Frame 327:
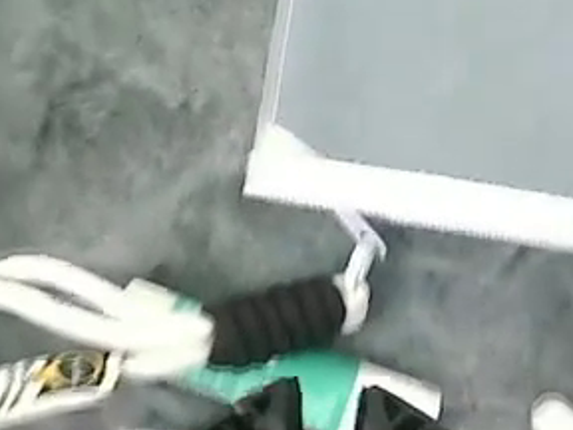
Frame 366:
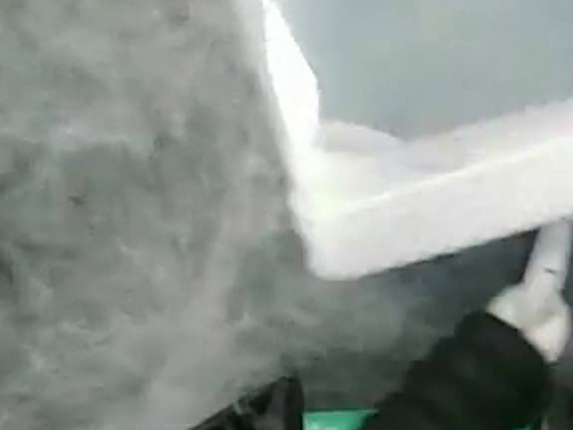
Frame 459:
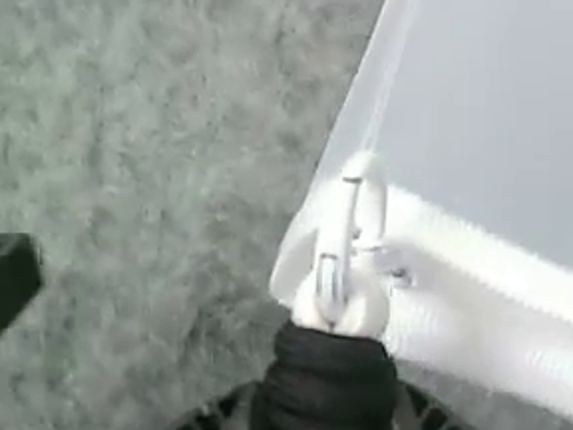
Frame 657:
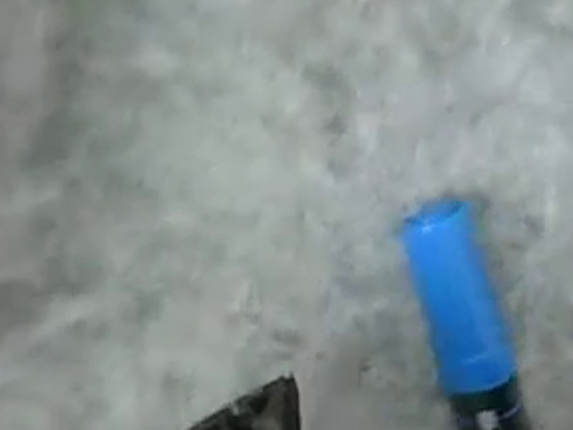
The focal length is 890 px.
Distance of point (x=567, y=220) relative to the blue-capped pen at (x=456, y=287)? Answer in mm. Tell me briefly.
Roughly 20 mm in a straight line.
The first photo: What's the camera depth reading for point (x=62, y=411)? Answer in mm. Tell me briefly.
Roughly 230 mm.
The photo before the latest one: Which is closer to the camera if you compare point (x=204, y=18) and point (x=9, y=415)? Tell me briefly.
That's point (x=9, y=415).
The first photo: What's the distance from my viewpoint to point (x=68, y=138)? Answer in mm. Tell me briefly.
Somewhere near 235 mm.
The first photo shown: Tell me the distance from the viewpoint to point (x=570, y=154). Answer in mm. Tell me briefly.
The depth is 226 mm.
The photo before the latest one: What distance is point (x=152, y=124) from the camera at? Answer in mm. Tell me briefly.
302 mm.
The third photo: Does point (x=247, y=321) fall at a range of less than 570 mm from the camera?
Yes
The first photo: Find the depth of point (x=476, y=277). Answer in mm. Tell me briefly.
Maybe 226 mm.
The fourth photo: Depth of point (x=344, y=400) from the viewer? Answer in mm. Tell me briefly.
Its depth is about 135 mm.
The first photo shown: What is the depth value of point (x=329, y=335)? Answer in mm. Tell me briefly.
Roughly 220 mm from the viewpoint.
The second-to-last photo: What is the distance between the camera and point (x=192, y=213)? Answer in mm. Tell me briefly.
288 mm, roughly.
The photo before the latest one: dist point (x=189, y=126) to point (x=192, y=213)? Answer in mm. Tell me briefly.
About 31 mm apart.
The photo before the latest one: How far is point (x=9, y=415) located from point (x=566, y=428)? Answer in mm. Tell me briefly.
approx 162 mm
